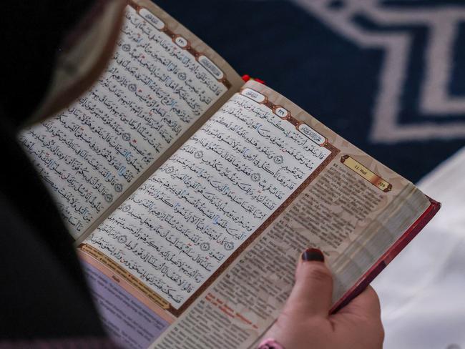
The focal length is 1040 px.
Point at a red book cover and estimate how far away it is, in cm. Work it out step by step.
Location: (388, 254)
Opposite edges: (333, 312), (440, 203)
Span in pixels = sqrt((440 - 333)^2 + (312 - 203)^2) = 153 px
Physical span ≈ 10.0 cm
Distance = focal length * physical span / span in pixels = 1040 * 10.0 / 153 = 68.0 cm
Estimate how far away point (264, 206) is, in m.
0.704
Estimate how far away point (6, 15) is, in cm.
49.6
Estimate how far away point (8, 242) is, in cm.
49.1
